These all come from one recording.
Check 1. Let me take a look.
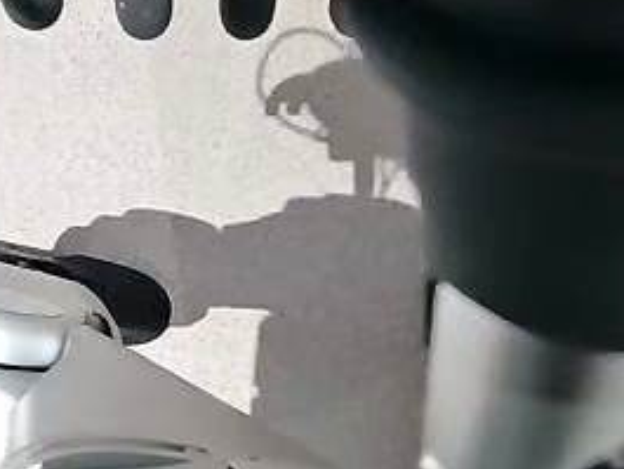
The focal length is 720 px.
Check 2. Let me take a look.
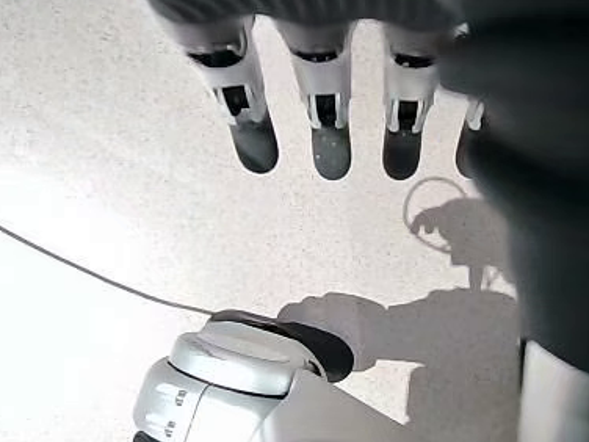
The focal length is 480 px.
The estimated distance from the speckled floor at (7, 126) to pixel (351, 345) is 41.4 centimeters.
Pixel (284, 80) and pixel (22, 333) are 37.1 centimeters apart.
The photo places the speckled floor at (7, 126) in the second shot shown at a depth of 52.7 centimeters.
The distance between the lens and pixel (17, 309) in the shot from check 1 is 26.4 centimeters.
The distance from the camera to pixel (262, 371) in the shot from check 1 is 61.1 centimeters.
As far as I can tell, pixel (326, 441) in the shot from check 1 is 63.4 centimeters from the camera.
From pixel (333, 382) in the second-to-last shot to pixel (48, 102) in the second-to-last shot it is 33.2 centimeters.
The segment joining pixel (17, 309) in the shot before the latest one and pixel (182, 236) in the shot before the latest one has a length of 31.6 centimeters.
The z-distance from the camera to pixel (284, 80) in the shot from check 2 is 56.9 centimeters.
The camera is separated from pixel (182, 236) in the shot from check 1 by 57.9 centimeters.
